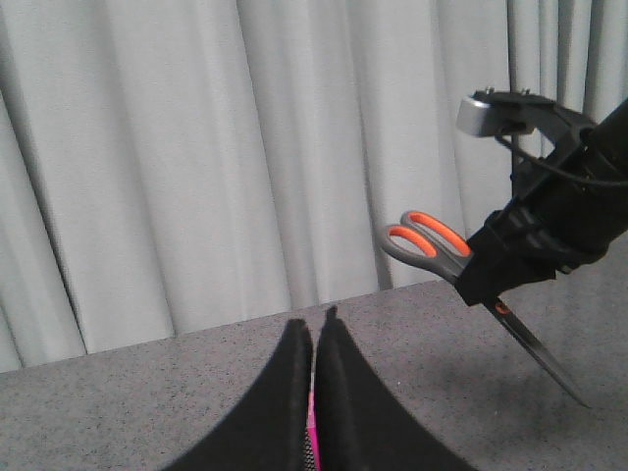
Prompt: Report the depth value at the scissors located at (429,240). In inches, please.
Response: ~15.3 inches

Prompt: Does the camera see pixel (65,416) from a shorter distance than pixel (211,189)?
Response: yes

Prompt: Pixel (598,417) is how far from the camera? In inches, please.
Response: ~17.5 inches

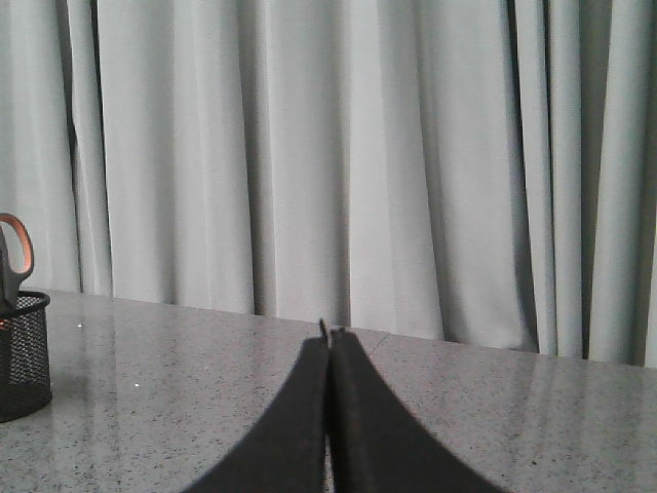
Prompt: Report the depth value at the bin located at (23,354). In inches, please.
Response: ~17.7 inches

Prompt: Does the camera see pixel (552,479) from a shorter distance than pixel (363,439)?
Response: no

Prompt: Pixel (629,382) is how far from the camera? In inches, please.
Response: ~21.0 inches

